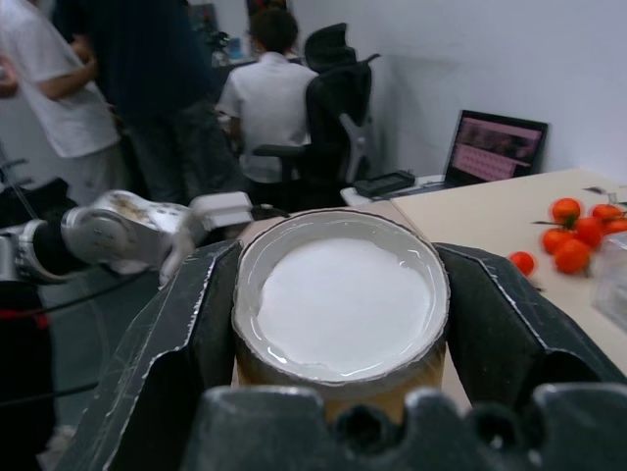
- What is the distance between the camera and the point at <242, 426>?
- 2.0in
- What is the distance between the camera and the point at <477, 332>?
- 3.0in
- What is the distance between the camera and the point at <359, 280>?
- 3.8in
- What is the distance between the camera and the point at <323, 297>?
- 3.6in
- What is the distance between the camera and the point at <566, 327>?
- 2.4in
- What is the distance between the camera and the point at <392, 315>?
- 3.4in
